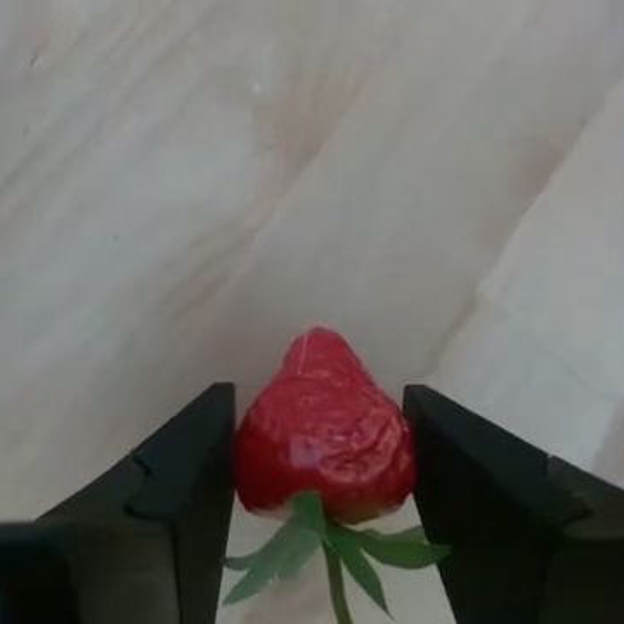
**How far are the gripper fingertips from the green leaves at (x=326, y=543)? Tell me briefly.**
The green leaves at (x=326, y=543) sits 2.8 cm from the gripper's fingertips.

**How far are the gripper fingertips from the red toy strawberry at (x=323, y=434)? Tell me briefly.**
The red toy strawberry at (x=323, y=434) sits 2.4 cm from the gripper's fingertips.

